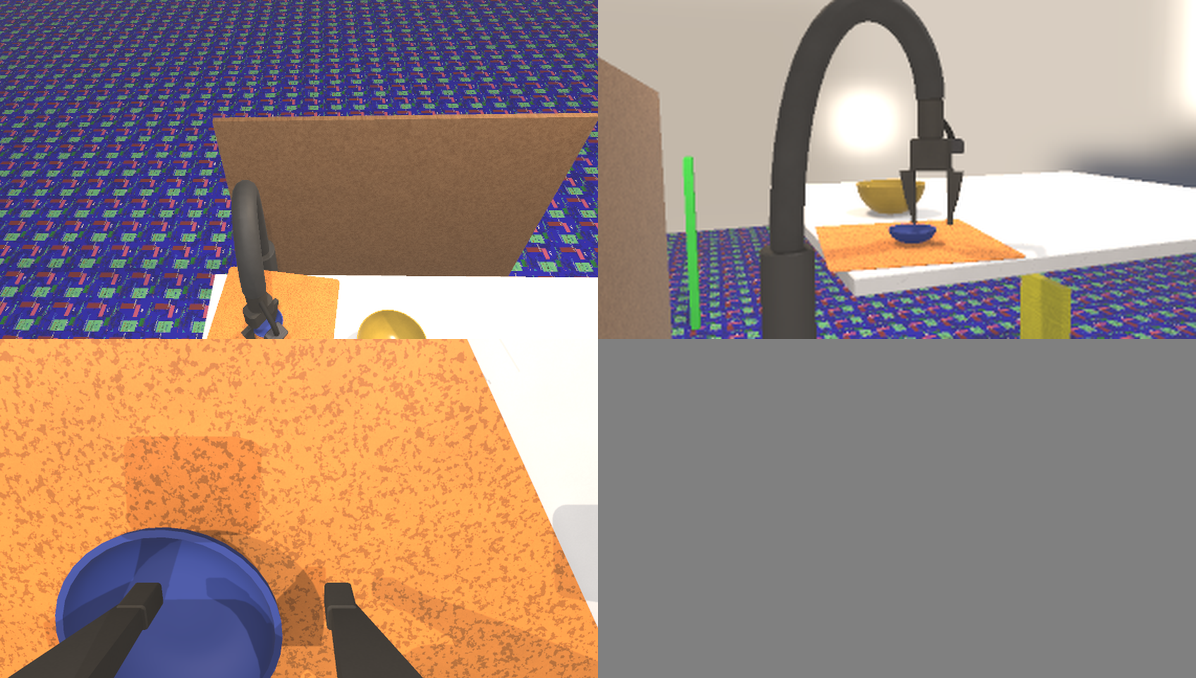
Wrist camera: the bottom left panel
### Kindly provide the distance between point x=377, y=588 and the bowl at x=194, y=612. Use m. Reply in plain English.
Straight line: 0.086 m.

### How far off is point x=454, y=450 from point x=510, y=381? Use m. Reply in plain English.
That's roughly 0.034 m.

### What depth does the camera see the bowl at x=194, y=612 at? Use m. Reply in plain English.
0.182 m or so.

